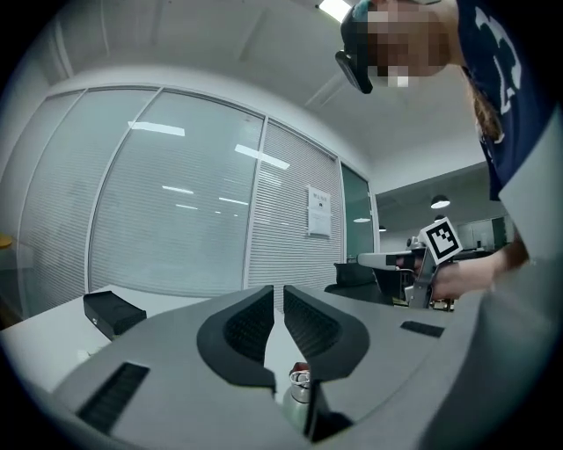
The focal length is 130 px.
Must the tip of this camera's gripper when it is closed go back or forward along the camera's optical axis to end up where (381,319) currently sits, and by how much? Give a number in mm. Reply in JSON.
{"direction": "back", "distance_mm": 60}

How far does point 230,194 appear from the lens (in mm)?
869

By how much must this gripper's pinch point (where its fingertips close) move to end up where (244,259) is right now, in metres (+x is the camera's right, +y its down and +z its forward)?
(-0.251, 0.195, 0.742)

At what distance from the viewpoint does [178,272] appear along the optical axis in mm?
640

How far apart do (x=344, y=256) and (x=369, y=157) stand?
6.986 feet

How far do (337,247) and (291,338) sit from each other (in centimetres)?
109.4

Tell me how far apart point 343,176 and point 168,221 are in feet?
6.299

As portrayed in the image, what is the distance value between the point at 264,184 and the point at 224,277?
28.77 inches

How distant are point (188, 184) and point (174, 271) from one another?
21.46 inches

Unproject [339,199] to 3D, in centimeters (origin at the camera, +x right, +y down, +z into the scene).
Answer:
(68.4, -27.7, 145.8)

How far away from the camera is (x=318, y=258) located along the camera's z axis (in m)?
1.169

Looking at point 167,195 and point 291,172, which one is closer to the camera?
point 167,195

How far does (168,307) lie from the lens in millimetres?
454

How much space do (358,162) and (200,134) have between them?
7.329 ft

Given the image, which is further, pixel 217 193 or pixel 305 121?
pixel 305 121

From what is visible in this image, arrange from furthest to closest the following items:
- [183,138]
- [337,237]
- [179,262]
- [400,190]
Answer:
1. [400,190]
2. [337,237]
3. [183,138]
4. [179,262]

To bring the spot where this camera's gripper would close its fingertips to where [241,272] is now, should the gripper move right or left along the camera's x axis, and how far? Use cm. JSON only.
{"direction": "left", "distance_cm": 26.8}

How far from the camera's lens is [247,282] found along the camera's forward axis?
2.702 ft

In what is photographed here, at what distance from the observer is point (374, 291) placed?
0.666 m

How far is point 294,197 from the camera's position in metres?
1.132

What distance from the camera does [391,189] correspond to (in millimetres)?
1782

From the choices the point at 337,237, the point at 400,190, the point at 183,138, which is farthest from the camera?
the point at 400,190

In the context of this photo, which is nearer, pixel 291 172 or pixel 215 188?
pixel 215 188

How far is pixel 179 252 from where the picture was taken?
2.182 feet

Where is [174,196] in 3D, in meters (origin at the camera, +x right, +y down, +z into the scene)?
(-0.654, -0.163, 0.685)

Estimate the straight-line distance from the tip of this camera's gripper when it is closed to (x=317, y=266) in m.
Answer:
1.141

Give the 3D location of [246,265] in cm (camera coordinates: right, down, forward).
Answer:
(-22.3, 28.7, 84.0)
